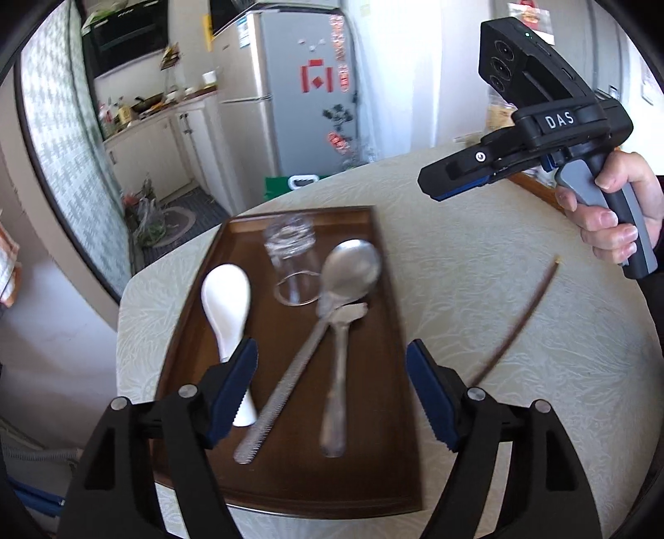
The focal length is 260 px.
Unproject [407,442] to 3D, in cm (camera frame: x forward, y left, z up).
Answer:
(11.7, -4.4, -9.6)

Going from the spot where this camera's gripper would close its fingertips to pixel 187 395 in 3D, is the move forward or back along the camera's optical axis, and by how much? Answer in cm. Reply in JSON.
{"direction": "back", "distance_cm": 6.2}

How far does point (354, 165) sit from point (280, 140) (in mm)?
382

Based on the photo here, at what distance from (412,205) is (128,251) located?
1.406 meters

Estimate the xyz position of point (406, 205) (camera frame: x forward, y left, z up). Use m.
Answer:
(0.328, -0.104, 0.094)

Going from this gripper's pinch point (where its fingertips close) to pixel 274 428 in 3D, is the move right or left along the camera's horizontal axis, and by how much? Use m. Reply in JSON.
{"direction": "left", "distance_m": 0.036}

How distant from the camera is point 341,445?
0.434ft

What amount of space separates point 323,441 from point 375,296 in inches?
4.85

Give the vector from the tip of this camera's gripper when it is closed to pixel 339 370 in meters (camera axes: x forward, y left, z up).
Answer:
(0.036, -0.007, -0.031)

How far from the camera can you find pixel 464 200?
1.089 ft

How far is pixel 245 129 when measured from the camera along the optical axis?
0.788 metres

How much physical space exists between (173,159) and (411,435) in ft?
6.972

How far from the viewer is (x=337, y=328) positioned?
7.32 inches

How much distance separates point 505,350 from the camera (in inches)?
6.79

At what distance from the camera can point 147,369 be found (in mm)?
183

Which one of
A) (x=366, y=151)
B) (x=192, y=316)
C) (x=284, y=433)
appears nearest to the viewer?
(x=284, y=433)

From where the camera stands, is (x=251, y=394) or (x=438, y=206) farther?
(x=438, y=206)

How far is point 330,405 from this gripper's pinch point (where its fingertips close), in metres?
0.054

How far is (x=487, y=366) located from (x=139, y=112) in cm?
236.1

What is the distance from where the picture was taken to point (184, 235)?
1343 mm

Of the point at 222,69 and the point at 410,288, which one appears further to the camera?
the point at 222,69

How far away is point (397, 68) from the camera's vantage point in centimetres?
65.3

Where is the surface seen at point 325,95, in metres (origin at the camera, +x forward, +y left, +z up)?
(0.741, 0.017, 0.634)

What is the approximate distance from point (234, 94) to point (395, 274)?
90.0cm

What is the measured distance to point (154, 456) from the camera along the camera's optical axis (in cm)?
10.9

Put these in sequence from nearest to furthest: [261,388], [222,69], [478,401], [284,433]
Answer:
1. [478,401]
2. [284,433]
3. [261,388]
4. [222,69]

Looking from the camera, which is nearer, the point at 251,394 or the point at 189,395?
the point at 189,395
